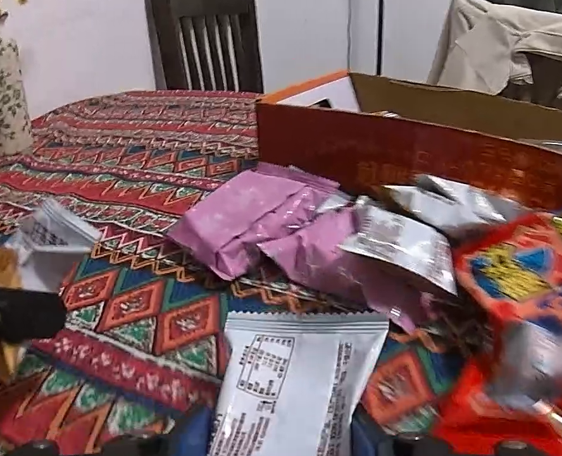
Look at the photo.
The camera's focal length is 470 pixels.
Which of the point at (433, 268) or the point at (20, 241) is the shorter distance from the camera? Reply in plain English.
The point at (20, 241) is nearer.
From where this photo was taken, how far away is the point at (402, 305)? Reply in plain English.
Maybe 8.7 inches.
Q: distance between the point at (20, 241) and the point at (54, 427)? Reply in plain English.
About 3.0 inches, straight-line.
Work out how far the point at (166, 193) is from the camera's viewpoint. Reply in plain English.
It's about 14.8 inches away.
